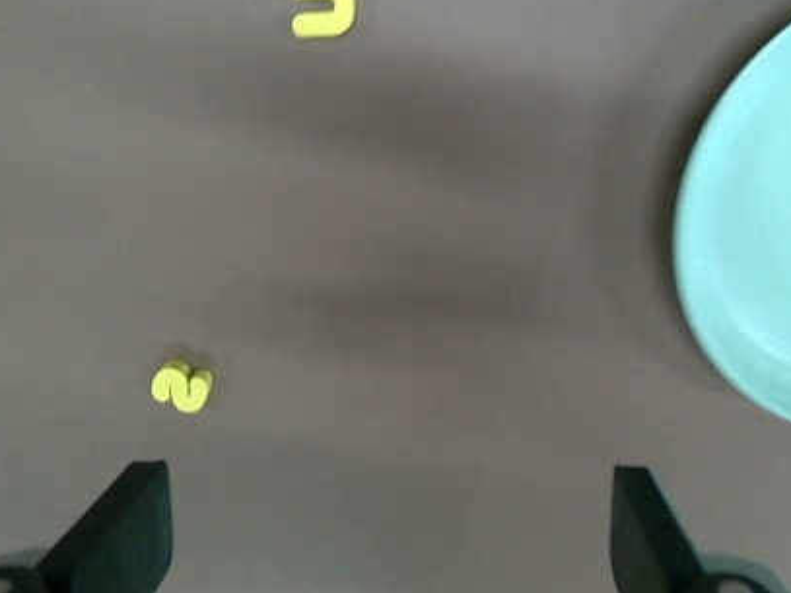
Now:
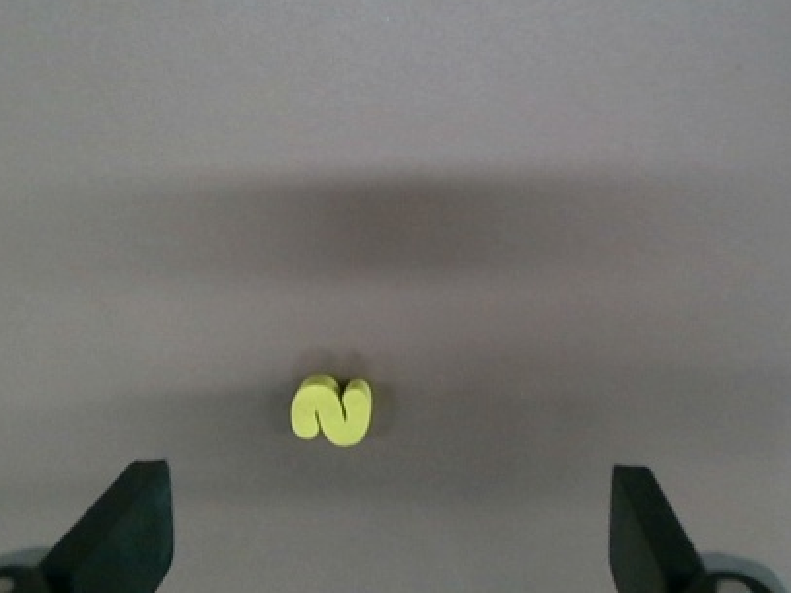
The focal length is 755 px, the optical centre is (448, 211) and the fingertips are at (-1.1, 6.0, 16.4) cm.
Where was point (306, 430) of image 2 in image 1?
[161, 396]
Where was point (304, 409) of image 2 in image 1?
[162, 382]
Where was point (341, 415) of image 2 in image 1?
[186, 391]
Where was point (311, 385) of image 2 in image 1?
[170, 369]
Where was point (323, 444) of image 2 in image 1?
[171, 408]
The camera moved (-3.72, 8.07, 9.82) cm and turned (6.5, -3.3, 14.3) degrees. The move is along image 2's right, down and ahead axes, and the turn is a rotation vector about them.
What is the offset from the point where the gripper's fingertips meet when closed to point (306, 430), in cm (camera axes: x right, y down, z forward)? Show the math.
Match in image 1: (161, 396)
Lens distortion: small
With the camera's turn undone = (161, 396) rotated by (-6.5, 3.3, -14.3) degrees = (265, 547)
Shift in y = 547 − 430 = 117 px
Pixels from centre = 547 − 211 = 336 px
Depth = (focal length × move down − pixels from centre × move ahead) / shift = (755 × 8.07 − 336 × 9.82) / 117 = (6092.85 − 3299.52) / 117 = 2793.33 / 117 = 23.9 cm
Right of the camera = (x − centre x) × depth / focal length = (306 − 448) × 23.9 / 755 = -4.5 cm
Down from the camera = (y − centre y) × depth / focal length = (430 − 211) × 23.9 / 755 = 6.9 cm
From the fingertips = (right, down, depth) − fingertips = (-4.5, 6.9, 23.9) − (-1.1, 6.0, 16.4) = (-3.4, 0.9, 7.5) cm
Would the fingertips close on that exact spot? no
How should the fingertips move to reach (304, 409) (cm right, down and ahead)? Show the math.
Match in image 1: (162, 382)
Lens distortion: small
With the camera's turn undone = (162, 382) rotated by (-6.5, 3.3, -14.3) degrees = (263, 532)
Shift in y = 532 − 409 = 123 px
Pixels from centre = 532 − 211 = 321 px
Depth = (focal length × move down − pixels from centre × move ahead) / shift = (755 × 8.07 − 321 × 9.82) / 123 = (6092.85 − 3152.22) / 123 = 2940.63 / 123 = 23.9 cm
Right of the camera = (x − centre x) × depth / focal length = (304 − 448) × 23.9 / 755 = -4.6 cm
Down from the camera = (y − centre y) × depth / focal length = (409 − 211) × 23.9 / 755 = 6.3 cm
From the fingertips = (right, down, depth) − fingertips = (-4.6, 6.3, 23.9) − (-1.1, 6.0, 16.4) = (-3.5, 0.3, 7.5) cm
Would the fingertips close on that exact spot? no
